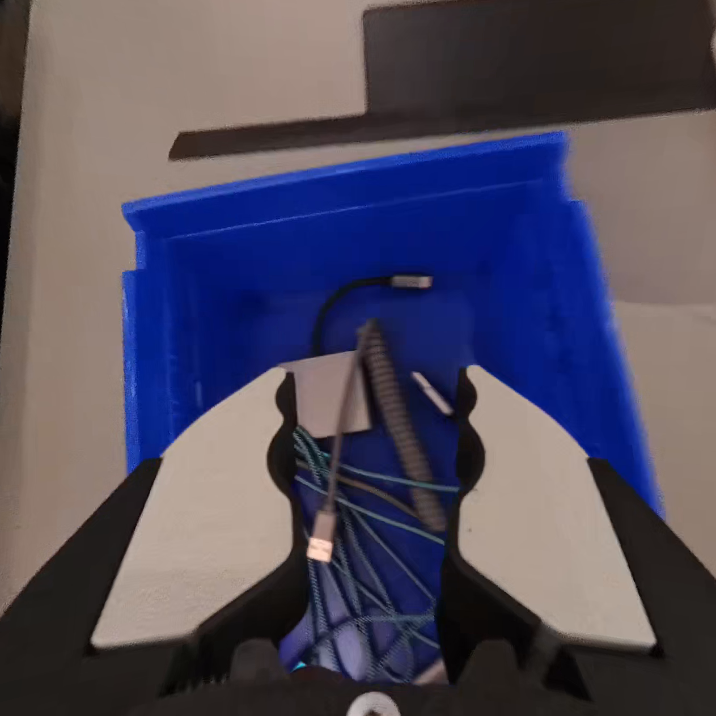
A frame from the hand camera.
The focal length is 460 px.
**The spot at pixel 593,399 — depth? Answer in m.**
Close to 0.201 m.

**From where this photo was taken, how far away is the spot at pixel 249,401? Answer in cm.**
It's 10.9 cm away.

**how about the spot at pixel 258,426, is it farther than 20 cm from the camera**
Nope

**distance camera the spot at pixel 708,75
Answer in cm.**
33.1 cm.

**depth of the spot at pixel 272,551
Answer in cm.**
7.0 cm.

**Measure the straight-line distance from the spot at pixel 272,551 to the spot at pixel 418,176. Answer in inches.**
I'd say 8.0 in.

